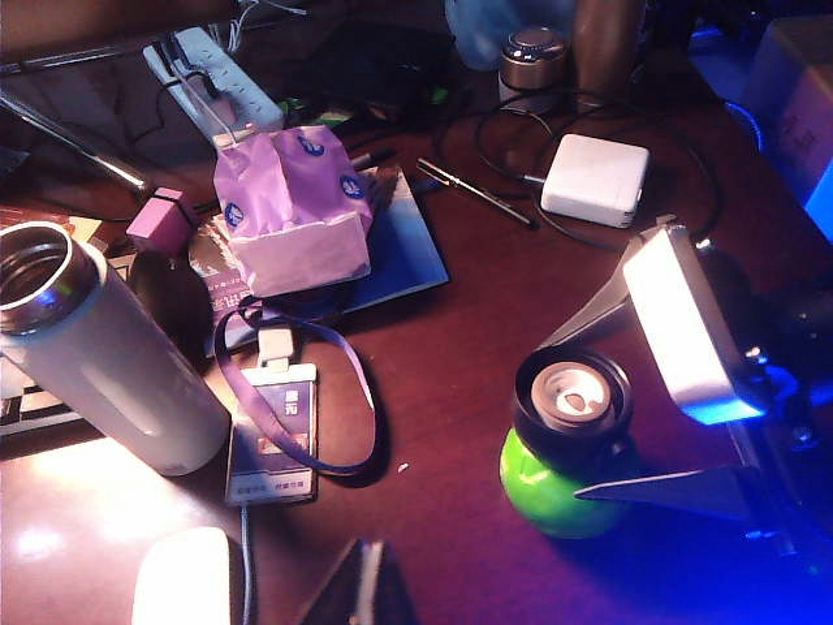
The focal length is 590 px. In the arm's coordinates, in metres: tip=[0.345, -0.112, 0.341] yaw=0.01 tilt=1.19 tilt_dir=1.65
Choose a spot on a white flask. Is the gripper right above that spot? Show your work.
White flask: pixel (109, 358)
Where the gripper would land: below the picture
Error right in the picture ≈ -0.182 m
Error up in the picture ≈ 0.144 m
Picture right, in the arm's axes = (cos(yaw), sin(yaw)) = (cos(0.01), sin(0.01)) = (1.000, 0.010)
Picture up, in the arm's axes = (-sin(yaw), cos(yaw)) = (-0.010, 1.000)
Move = error right × picture right + error up × picture up = -0.182 × (1.000, 0.010) + 0.144 × (-0.010, 1.000) = (-0.183, 0.142) m
Goal = tip + move = (0.345, -0.112) + (-0.183, 0.142) = (0.162, 0.030) m
Length of the move = √((-0.183)² + 0.142²) = 0.232 m
Lined up (within 0.02 m)? 0.232 ≥ 0.02, so no
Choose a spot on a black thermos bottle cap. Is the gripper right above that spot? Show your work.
Black thermos bottle cap: pixel (573, 405)
Where the gripper would land: below the picture
Error right in the picture ≈ 0.057 m
Error up in the picture ≈ 0.128 m
Picture right, in the arm's axes = (cos(yaw), sin(yaw)) = (cos(0.01), sin(0.01)) = (1.000, 0.010)
Picture up, in the arm's axes = (-sin(yaw), cos(yaw)) = (-0.010, 1.000)
Move = error right × picture right + error up × picture up = 0.057 × (1.000, 0.010) + 0.128 × (-0.010, 1.000) = (0.056, 0.129) m
Goal = tip + move = (0.345, -0.112) + (0.056, 0.129) = (0.401, 0.017) m
Length of the move = √(0.056² + 0.129²) = 0.141 m
Lined up (within 0.02 m)? 0.141 ≥ 0.02, so no
